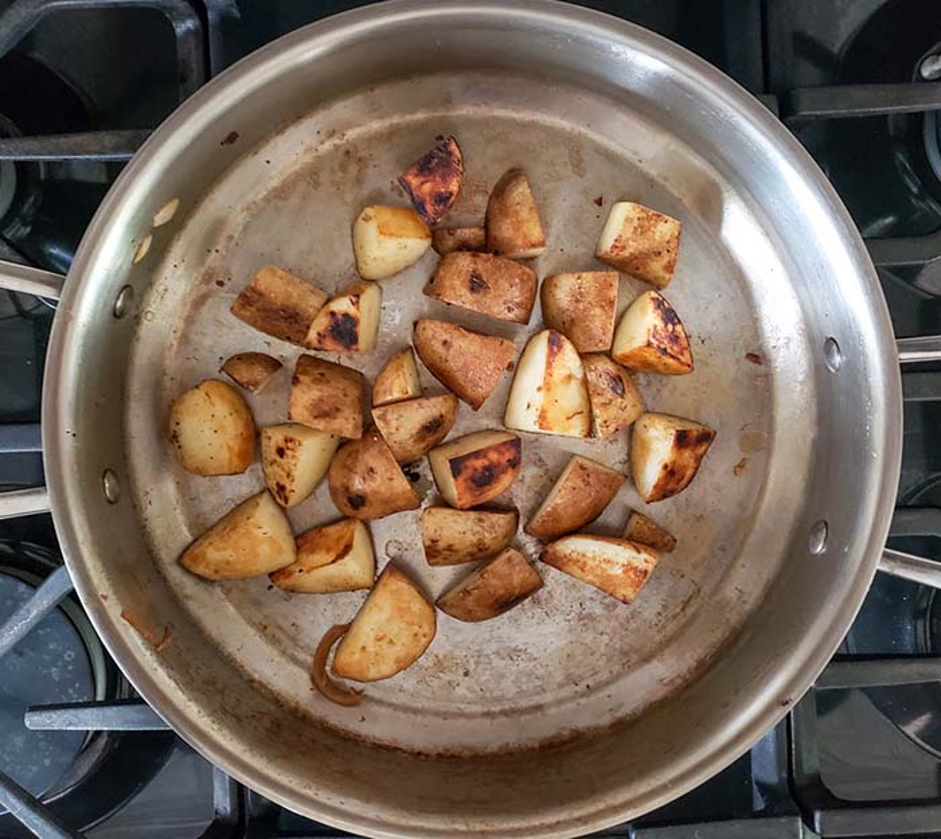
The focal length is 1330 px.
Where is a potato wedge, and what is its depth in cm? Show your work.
Position in the image: (386, 631)
Edge pixels: (354, 679), (416, 586)
Apparent size = sqrt((416 - 354)**2 + (679 - 586)**2) = 112 px
Real size ~ 4.0 cm
Depth = focal length * real size / apparent size = 1330 * 4.0 / 112 = 47.5 cm
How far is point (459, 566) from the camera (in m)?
0.492
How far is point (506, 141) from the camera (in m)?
0.494
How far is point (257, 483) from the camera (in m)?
0.490
